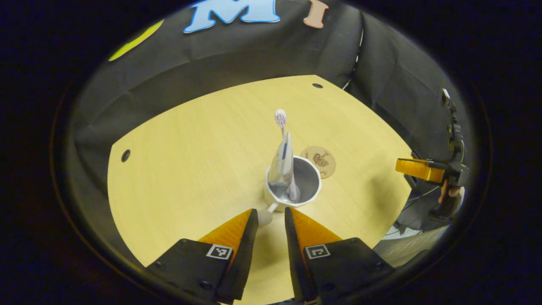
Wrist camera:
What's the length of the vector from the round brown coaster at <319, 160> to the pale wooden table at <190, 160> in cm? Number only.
26.6
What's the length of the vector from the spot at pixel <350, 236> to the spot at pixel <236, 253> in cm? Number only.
22.4
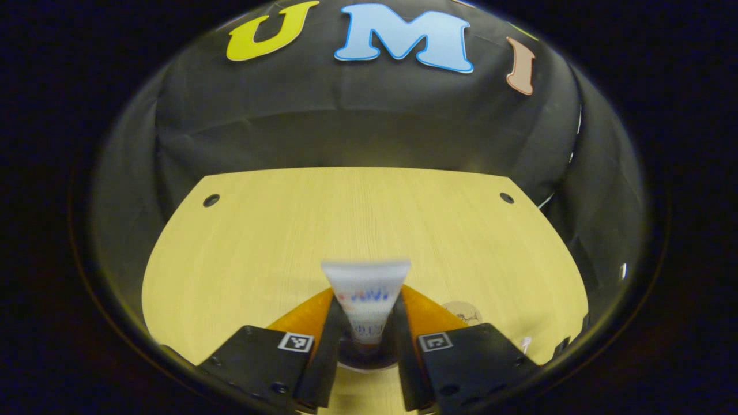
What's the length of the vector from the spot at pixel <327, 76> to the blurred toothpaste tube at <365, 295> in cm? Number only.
58.9
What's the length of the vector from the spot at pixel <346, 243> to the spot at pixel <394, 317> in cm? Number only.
25.1
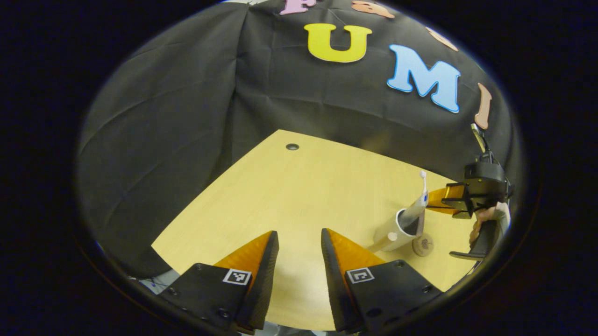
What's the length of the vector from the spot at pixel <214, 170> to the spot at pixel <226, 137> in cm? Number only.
25.3
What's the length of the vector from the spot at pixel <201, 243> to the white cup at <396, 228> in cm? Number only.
45.5
